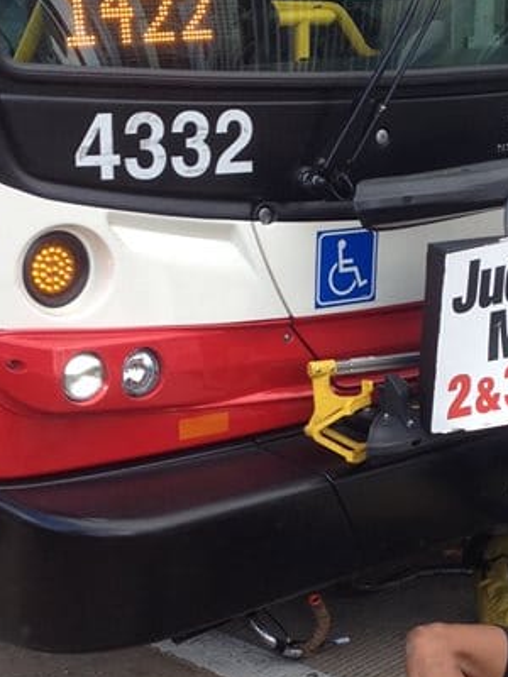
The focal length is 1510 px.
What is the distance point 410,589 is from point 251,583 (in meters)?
1.38

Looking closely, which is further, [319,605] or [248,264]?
[319,605]

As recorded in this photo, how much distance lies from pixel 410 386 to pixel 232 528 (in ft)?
2.17

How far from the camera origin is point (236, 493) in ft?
11.5

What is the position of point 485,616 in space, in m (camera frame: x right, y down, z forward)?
(0.67, 0.80, 4.28)

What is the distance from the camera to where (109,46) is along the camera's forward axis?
11.4 feet

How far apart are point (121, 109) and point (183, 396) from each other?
27.0 inches

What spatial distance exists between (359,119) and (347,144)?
0.23 feet

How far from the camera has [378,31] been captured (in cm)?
381

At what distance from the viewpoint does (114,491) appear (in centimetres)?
349

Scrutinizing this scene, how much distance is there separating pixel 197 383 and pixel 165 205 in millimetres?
430

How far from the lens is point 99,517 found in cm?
337

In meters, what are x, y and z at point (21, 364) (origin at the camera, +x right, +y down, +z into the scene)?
(-0.52, 0.06, 3.40)

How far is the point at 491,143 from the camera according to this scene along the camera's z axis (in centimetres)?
400

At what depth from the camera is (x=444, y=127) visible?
3901 mm

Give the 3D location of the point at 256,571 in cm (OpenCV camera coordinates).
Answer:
(1, 55, 354)

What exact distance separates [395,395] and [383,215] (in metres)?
0.44

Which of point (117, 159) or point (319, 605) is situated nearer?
point (117, 159)

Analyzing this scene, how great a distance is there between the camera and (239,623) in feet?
15.0

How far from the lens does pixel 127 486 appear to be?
11.5 ft
